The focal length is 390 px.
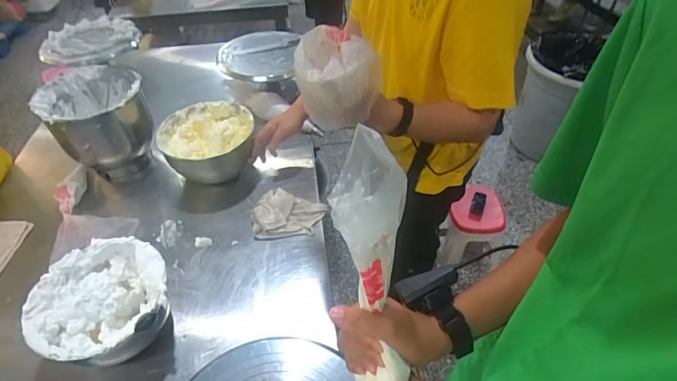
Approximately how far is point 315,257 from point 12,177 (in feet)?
2.568

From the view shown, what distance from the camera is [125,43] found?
113.7cm

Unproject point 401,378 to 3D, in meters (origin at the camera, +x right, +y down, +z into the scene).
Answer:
(0.063, 0.187, 0.391)

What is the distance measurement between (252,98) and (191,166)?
1.206 feet

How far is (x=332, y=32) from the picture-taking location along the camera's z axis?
0.581m

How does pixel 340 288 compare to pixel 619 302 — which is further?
pixel 340 288

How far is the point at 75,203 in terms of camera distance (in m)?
0.866

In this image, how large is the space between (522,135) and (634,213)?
196.3cm

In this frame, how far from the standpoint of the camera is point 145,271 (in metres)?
0.639

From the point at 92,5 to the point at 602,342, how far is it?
8.668 feet

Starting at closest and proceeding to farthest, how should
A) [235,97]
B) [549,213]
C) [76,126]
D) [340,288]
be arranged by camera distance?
1. [76,126]
2. [235,97]
3. [340,288]
4. [549,213]

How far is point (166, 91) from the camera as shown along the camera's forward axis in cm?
125.5

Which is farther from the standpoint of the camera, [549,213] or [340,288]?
[549,213]

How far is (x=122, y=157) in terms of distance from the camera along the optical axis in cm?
92.3

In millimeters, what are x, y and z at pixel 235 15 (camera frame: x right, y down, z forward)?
(-464, -787, 1768)

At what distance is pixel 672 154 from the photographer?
0.808ft

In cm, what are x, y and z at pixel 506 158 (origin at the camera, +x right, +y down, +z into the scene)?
(88.7, -17.1, 207.4)

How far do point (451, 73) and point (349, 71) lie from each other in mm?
249

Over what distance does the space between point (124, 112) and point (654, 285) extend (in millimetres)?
931

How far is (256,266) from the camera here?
31.31 inches

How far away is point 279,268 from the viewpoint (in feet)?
2.600

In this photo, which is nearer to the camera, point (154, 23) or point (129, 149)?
point (129, 149)

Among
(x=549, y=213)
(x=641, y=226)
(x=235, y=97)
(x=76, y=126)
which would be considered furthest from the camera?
(x=549, y=213)
